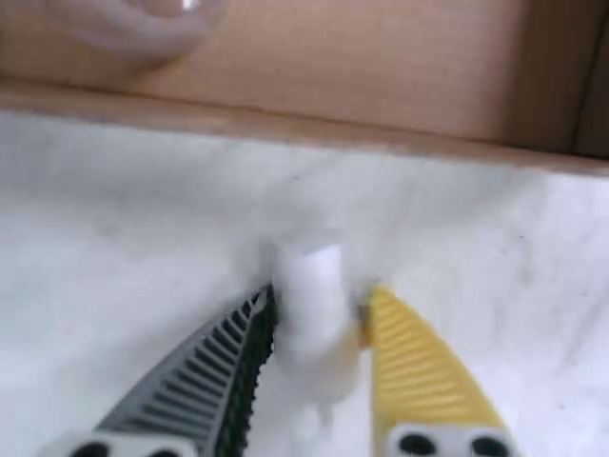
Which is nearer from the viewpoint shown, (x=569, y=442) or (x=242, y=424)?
(x=242, y=424)

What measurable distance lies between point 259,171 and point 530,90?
0.275 feet

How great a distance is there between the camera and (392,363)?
99mm

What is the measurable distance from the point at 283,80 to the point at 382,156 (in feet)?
0.117

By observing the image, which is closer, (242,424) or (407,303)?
(242,424)

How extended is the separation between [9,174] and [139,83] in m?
0.040

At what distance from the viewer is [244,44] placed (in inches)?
4.40

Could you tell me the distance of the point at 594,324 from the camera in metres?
0.151

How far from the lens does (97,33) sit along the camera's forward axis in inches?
4.12

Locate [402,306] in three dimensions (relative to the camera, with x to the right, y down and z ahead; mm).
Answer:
(27, 21, 118)

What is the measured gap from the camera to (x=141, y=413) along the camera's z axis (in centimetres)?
8.4

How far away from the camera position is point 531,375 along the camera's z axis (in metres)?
0.151

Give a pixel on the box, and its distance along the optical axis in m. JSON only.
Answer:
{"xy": [381, 76], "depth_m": 0.120}

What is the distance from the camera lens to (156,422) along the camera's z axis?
8.2 cm

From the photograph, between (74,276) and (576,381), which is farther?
(576,381)

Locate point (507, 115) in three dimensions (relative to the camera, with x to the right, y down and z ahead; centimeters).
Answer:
(6.0, -3.4, 12.8)

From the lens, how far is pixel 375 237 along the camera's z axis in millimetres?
131

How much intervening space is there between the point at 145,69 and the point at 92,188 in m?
0.033
